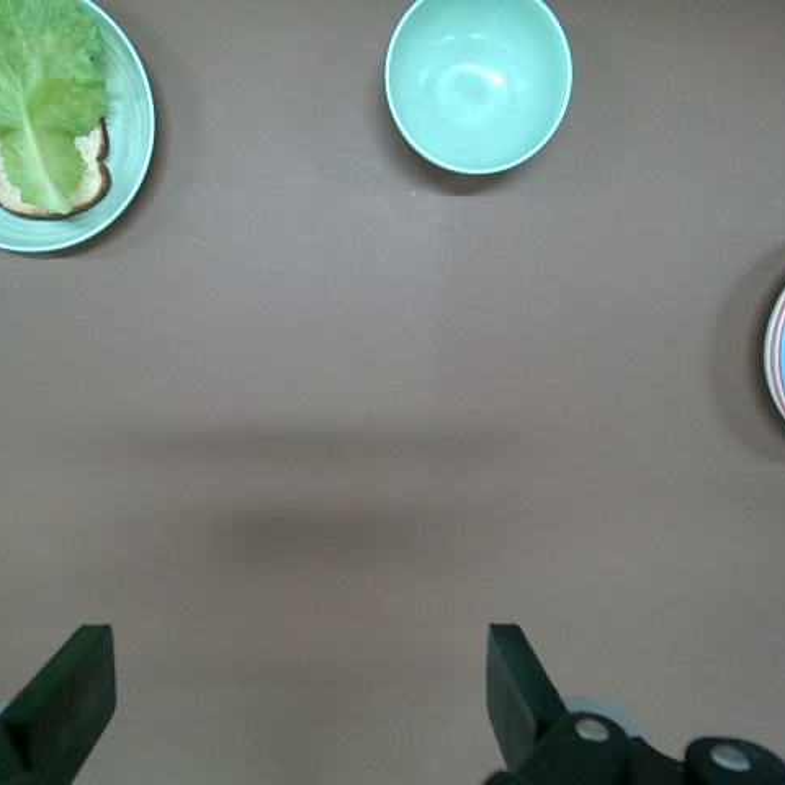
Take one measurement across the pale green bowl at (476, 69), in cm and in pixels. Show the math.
Actual size ~ 13.5 cm
Edges: (386, 87), (569, 87)
Size in the image = 569 - 386 = 183 px
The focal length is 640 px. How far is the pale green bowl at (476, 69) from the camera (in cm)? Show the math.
Depth = focal length * actual size / size in the image = 640 * 13.5 / 183 = 47.2 cm
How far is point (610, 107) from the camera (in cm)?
50.7
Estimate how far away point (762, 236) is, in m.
0.523
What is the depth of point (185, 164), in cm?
50.9
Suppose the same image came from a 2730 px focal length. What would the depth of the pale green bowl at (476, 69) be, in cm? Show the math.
Depth = focal length * actual size / size in the image = 2730 * 13.5 / 183 = 201.4 cm
